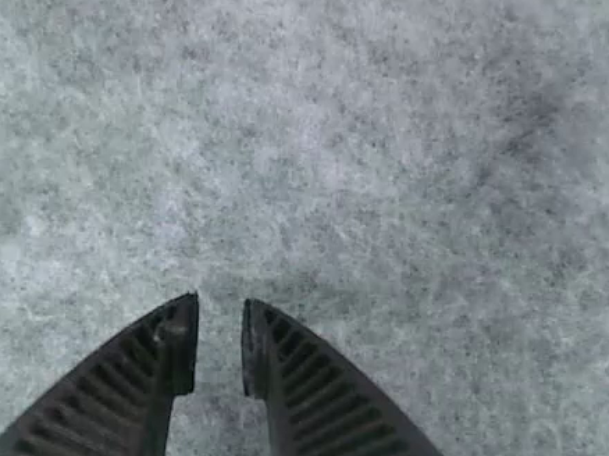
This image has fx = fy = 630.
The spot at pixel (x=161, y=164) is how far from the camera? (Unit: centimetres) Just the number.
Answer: 17.4
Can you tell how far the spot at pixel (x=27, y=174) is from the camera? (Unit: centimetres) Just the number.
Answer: 16.5
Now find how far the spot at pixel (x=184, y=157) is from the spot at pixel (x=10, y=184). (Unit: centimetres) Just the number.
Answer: 4.7
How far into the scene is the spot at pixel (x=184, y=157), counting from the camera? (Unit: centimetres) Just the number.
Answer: 17.6
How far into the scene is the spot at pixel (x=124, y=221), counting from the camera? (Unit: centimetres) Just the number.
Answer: 17.0
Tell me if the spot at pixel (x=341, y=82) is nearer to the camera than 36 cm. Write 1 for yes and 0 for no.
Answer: 1
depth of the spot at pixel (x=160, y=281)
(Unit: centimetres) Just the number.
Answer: 17.0
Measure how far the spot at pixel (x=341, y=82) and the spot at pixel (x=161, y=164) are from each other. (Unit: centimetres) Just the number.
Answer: 5.8
